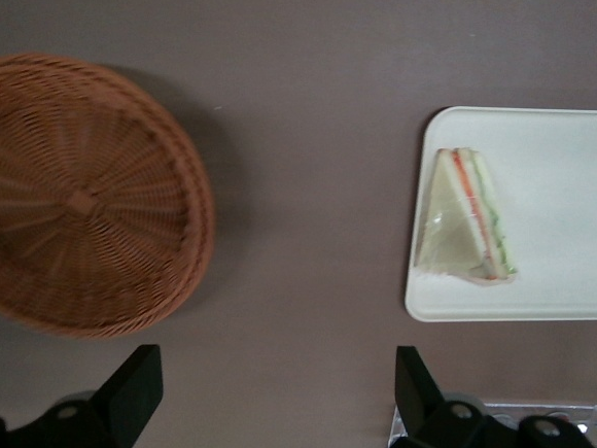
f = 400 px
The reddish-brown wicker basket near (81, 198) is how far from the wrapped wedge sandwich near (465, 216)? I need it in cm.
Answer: 40.8
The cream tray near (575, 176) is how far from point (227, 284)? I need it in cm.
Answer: 43.3
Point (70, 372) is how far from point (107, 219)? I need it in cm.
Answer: 23.8
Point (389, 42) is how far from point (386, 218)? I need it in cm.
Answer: 19.1
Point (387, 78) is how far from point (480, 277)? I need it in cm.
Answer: 22.4
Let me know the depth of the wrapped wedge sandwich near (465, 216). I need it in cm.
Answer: 40.4
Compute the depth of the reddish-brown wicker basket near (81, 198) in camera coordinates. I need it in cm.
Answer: 43.7
